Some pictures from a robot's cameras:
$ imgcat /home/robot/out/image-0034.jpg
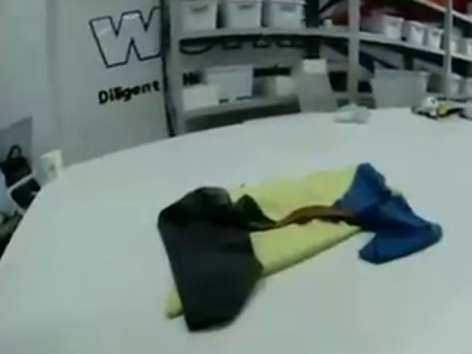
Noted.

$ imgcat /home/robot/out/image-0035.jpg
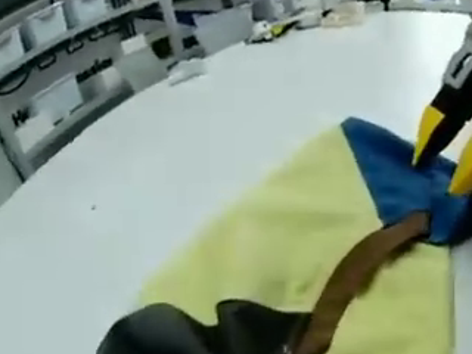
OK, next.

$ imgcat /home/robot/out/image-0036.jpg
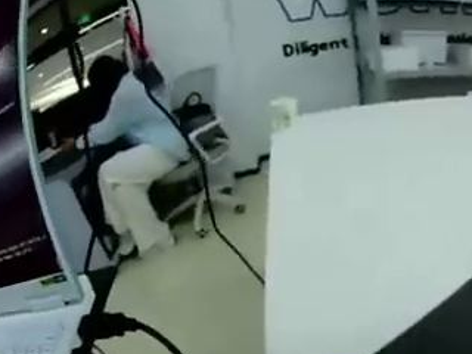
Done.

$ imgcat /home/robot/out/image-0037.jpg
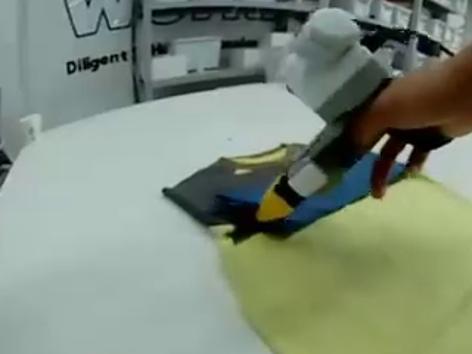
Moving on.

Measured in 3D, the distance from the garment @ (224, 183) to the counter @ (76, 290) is 0.233 m.
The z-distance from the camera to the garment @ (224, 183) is 0.418 m.
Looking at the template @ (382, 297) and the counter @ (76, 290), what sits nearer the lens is the template.
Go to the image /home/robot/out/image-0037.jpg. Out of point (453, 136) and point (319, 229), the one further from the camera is point (319, 229).
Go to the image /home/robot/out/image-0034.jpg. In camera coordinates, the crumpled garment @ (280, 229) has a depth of 0.399 m.
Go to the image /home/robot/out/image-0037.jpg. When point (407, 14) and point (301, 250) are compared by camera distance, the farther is point (407, 14).
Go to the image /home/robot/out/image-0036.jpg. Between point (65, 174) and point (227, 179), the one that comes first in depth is point (65, 174).
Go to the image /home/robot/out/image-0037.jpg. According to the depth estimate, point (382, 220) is 0.322 m from the camera.
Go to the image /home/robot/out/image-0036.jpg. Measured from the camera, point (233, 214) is 2.124 m away.
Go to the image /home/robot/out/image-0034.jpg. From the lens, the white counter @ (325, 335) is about 0.229 m away.
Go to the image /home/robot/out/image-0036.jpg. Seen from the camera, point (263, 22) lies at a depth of 2.311 m.
